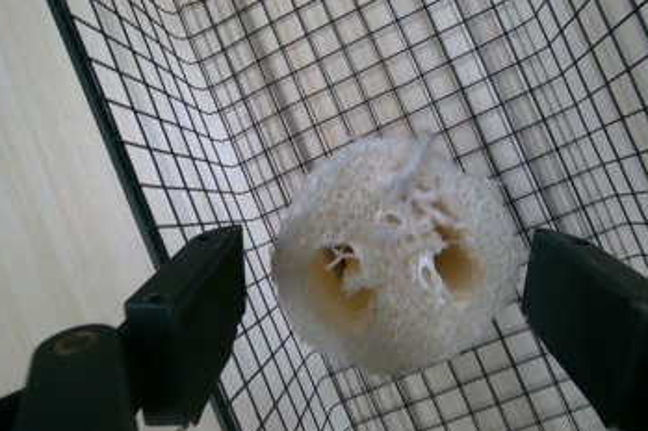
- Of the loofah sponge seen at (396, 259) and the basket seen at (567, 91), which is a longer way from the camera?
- The basket
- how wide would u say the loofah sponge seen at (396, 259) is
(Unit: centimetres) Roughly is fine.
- 6 centimetres
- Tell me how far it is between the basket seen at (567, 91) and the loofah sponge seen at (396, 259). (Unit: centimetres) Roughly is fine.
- 12 centimetres
